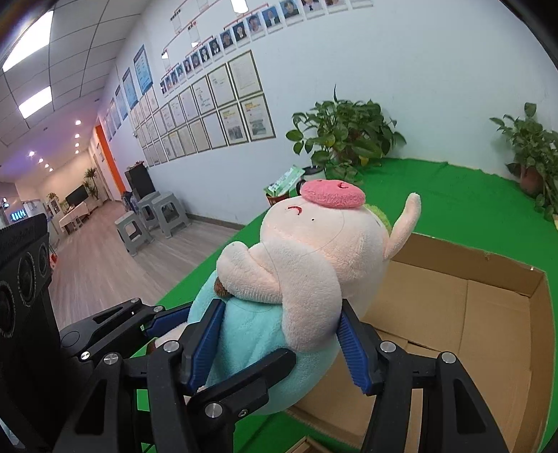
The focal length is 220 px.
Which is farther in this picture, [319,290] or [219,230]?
[219,230]

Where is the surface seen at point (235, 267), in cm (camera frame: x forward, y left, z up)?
(10.8, 2.2, -2.1)

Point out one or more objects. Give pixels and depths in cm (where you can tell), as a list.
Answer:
- open cardboard box (477, 319)
- pig (297, 283): 10.1 cm

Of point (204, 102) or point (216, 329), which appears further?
point (204, 102)

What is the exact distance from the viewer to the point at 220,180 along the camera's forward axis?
2.004 m

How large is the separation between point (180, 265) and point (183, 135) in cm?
130.0

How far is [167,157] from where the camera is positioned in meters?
2.414

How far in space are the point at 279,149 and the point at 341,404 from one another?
1.396 meters

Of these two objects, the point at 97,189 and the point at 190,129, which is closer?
the point at 190,129

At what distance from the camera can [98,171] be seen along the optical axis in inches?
188.73

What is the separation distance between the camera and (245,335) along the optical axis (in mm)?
97

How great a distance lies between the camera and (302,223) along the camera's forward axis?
12.3 centimetres

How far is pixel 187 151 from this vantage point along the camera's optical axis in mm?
2070

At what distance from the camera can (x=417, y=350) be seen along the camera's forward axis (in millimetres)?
248

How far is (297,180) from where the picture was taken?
66.2 cm

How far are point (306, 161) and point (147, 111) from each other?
223.8cm

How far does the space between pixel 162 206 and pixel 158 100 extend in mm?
1297

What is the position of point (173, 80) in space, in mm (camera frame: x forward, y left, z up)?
(1568, 978, 1404)
